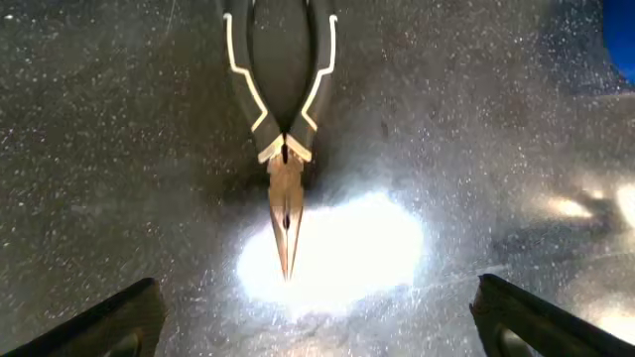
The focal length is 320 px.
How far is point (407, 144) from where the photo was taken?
18.7 cm

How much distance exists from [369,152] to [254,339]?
13.1cm

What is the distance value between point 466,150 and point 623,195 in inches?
4.54

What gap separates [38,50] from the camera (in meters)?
0.158

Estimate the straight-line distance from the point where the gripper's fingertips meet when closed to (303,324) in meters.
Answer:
0.112

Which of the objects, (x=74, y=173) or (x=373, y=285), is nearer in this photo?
(x=74, y=173)

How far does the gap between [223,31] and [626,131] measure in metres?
0.251

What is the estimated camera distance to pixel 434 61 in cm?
18.2

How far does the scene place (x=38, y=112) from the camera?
0.162 m

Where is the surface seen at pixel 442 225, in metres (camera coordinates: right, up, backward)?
(0.080, -0.028, -0.196)

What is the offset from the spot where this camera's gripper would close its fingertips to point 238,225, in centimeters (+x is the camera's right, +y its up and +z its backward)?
(-4.1, 1.0, -8.5)

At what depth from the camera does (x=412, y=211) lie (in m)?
0.192

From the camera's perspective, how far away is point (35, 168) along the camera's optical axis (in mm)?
165

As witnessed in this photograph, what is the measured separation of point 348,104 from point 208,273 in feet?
0.407

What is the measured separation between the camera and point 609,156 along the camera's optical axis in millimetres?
202

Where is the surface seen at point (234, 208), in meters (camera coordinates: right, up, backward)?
(-0.042, -0.016, -0.180)

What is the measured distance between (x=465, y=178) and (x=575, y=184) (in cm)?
7.6

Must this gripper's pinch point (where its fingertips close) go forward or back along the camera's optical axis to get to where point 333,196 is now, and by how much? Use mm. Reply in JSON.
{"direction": "forward", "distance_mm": 89}

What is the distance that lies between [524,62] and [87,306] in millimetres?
287

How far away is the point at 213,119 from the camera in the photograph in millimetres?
172

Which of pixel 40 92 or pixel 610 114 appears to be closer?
pixel 40 92

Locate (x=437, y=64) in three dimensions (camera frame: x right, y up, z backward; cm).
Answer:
(7.2, 6.5, -18.2)

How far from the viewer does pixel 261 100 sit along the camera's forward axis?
163 mm

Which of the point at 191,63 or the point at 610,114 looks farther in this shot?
the point at 610,114

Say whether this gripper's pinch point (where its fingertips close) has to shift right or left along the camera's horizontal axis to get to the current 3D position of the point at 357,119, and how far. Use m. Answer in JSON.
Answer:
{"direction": "right", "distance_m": 0.026}
